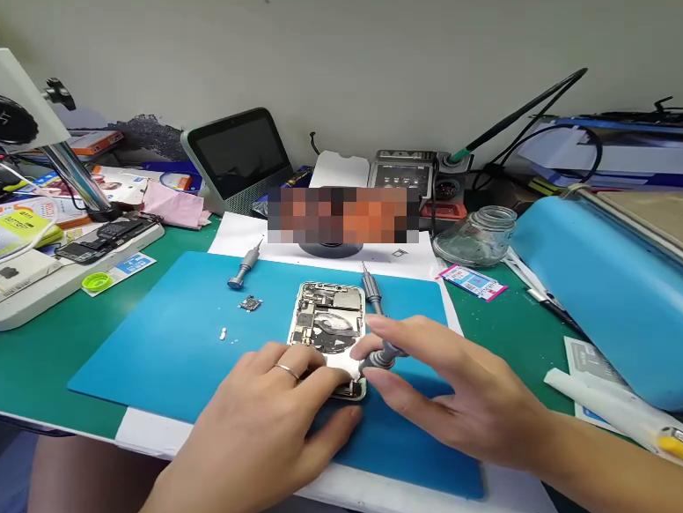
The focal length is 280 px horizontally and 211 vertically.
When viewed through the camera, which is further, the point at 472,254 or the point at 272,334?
the point at 472,254

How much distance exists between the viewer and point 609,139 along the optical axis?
473mm

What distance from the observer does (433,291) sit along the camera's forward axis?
347mm

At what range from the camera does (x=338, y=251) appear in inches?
14.94

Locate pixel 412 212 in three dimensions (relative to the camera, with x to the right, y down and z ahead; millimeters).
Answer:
(91, -79, 417)

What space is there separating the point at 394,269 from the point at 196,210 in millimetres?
292

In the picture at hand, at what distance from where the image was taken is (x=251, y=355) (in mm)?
209

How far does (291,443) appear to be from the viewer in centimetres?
16.1

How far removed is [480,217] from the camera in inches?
14.11

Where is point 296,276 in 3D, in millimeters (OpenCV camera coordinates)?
(-54, 31, 332)

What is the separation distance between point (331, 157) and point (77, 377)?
48.6 centimetres

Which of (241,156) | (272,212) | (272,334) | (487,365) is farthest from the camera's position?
(241,156)

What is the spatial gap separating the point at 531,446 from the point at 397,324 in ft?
0.360

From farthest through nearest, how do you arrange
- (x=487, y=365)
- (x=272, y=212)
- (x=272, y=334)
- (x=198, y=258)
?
(x=272, y=212)
(x=198, y=258)
(x=272, y=334)
(x=487, y=365)

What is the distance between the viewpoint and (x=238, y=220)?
0.382m

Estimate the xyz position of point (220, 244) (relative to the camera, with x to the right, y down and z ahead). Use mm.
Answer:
(-168, -23, 359)

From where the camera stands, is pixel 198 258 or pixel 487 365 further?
pixel 198 258

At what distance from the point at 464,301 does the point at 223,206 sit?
13.49 inches

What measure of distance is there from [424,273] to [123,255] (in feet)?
1.271

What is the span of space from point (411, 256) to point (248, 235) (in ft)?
0.723

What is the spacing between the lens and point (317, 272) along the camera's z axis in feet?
1.120

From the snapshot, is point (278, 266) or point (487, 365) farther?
point (278, 266)

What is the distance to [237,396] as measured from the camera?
0.584ft
